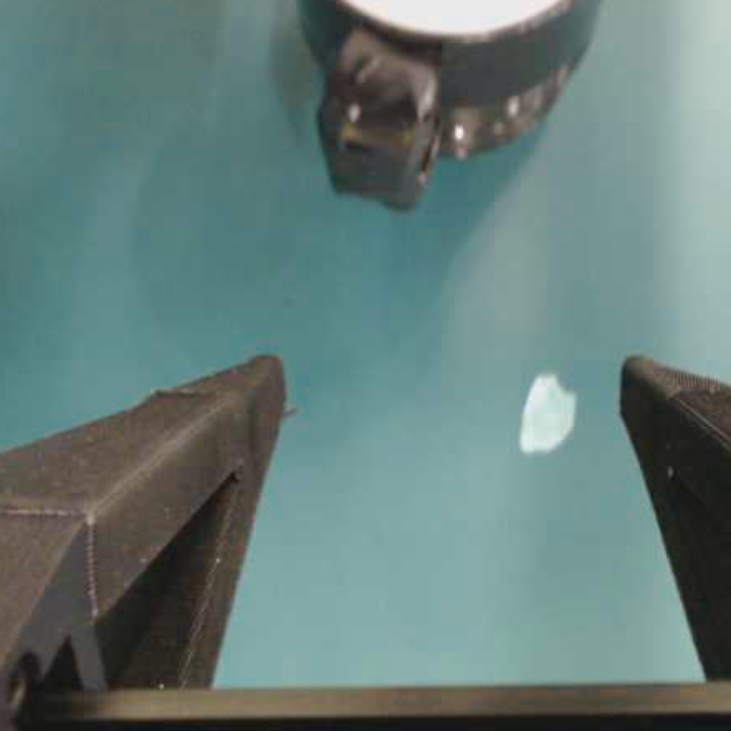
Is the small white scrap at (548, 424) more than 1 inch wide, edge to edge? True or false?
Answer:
false
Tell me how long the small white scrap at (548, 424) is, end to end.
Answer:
about 0.8 inches
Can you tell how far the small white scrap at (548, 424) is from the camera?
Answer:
about 9.9 inches
